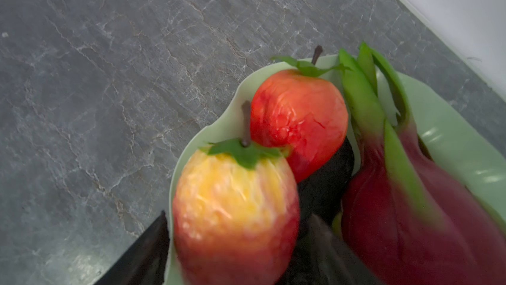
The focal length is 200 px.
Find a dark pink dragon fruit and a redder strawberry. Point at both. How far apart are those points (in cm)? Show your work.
Dark pink dragon fruit: at (412, 235), depth ≈ 9.4 cm
Redder strawberry: at (298, 123), depth ≈ 10.1 cm
Difference in the image plane ≈ 7.1 cm
Depth difference = 10.1 - 9.4 = 0.7 cm
Total distance = sqrt(difference in the image plane^2 + depth difference^2) = sqrt(7.1^2 + 0.7^2) = 7.1 cm
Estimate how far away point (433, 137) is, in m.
0.142
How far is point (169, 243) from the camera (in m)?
0.086
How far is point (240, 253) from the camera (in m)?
0.072
